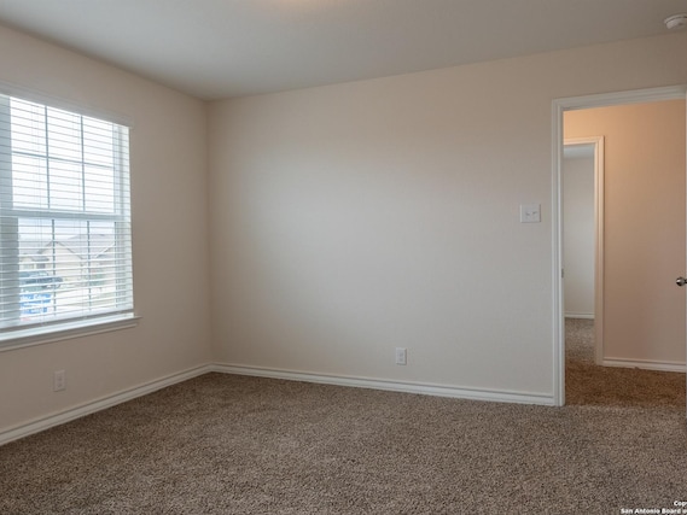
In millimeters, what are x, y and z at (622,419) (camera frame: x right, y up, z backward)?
(1692, -982, -3100)

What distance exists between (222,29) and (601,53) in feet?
7.69

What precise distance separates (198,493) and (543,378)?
233 centimetres

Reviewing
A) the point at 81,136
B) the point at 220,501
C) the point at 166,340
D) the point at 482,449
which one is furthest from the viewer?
the point at 166,340

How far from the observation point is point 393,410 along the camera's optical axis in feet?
10.9

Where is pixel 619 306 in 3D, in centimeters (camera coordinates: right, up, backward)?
(241, -43, -446)

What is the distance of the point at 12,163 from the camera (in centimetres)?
289

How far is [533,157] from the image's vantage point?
11.2ft

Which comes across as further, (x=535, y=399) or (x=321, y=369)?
(x=321, y=369)

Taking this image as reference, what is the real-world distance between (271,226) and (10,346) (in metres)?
2.03

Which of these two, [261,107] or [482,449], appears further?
[261,107]

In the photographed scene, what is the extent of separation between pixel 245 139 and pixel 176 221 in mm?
897

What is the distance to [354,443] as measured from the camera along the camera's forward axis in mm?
2786

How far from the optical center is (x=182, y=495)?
2.23 metres

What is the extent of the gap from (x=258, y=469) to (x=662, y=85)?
10.5 feet

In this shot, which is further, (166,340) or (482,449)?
(166,340)

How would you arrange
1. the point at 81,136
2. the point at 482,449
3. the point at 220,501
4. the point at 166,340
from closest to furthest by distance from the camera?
the point at 220,501 < the point at 482,449 < the point at 81,136 < the point at 166,340

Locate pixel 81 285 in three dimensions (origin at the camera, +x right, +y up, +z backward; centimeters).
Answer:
(-172, -18, -333)

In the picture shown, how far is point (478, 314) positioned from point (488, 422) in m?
0.79

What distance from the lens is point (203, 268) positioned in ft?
14.5

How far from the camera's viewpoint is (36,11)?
2657 mm

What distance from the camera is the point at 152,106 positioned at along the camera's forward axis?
384cm

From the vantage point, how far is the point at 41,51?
305 cm
